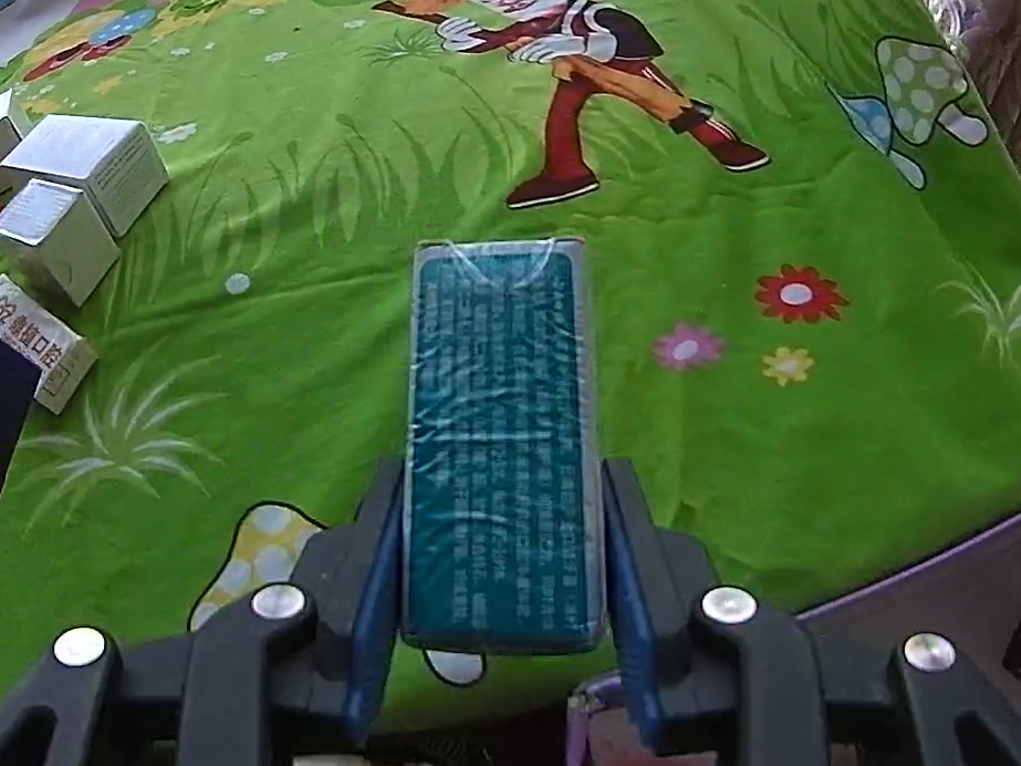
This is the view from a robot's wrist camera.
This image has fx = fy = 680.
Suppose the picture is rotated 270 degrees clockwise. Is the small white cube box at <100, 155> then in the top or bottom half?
Bottom.

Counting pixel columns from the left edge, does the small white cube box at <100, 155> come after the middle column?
No.

